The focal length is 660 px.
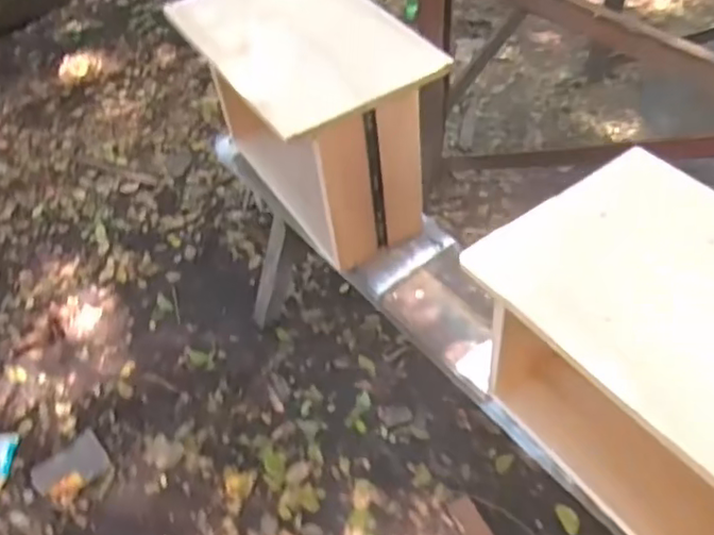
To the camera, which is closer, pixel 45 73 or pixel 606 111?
pixel 606 111

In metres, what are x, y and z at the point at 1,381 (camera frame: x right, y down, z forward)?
(-0.862, 0.276, 1.615)

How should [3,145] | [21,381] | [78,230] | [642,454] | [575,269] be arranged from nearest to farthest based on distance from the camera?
[575,269]
[642,454]
[21,381]
[78,230]
[3,145]

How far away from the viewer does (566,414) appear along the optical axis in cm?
105.8

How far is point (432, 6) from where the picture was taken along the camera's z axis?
4.931ft

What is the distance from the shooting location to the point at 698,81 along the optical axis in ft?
3.73

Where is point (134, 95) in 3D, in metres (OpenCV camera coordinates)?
(-0.744, -0.576, 2.212)

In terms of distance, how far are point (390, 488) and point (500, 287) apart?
2.507 ft

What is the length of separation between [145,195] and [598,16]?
1.34m

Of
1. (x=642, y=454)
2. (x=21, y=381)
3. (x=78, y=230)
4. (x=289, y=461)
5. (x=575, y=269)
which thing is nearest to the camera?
(x=575, y=269)

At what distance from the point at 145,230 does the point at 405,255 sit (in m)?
0.93

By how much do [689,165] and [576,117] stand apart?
0.38m

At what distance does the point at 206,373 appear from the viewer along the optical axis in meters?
1.59

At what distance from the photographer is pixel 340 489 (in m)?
1.41

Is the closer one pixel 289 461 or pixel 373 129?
pixel 373 129

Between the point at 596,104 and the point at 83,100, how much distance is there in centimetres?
165.3

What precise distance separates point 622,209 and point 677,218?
0.213 feet

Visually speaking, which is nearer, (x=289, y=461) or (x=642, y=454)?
(x=642, y=454)

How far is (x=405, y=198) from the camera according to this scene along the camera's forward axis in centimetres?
121.7

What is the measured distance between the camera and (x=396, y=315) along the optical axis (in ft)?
4.02

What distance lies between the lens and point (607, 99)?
2.07 m

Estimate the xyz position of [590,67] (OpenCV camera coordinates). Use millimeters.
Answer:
(759, -650, 2140)

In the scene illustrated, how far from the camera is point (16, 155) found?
204.4 centimetres
